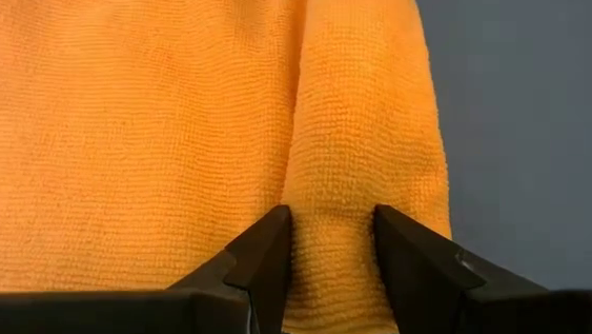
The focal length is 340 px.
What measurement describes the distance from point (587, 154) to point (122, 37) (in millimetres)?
222

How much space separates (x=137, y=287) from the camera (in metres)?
0.11

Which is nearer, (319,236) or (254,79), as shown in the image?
(319,236)

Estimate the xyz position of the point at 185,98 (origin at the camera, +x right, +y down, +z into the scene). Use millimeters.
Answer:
(-47, -29, 146)

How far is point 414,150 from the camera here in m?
0.12

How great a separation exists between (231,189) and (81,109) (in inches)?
2.91

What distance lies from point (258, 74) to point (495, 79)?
0.12 metres

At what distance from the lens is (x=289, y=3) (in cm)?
15.8

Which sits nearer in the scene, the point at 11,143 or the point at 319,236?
the point at 319,236

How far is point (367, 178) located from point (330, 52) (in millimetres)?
47

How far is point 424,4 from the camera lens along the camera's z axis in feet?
0.62

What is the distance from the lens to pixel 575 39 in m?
0.18

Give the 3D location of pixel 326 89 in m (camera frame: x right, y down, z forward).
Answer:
(0.010, -0.026, 0.114)

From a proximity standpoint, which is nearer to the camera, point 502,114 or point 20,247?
point 20,247

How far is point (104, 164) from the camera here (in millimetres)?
132

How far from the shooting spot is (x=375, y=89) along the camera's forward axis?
4.52 inches

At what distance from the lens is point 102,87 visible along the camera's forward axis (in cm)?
14.6

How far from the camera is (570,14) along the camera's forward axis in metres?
0.19

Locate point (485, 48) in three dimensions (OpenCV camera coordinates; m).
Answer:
(0.102, -0.063, 0.179)

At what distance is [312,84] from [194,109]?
5.6 centimetres

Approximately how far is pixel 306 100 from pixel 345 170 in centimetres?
3.0
